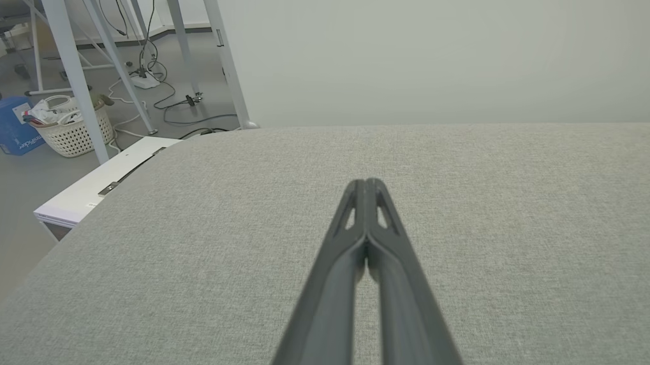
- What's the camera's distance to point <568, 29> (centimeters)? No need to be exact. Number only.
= 49
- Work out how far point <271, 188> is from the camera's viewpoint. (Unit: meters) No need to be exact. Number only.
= 0.35
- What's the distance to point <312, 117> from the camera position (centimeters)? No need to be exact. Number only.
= 73
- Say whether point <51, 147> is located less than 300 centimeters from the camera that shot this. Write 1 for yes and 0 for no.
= 1
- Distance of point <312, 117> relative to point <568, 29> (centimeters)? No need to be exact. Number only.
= 53
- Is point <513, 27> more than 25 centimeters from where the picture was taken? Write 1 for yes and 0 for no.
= 1
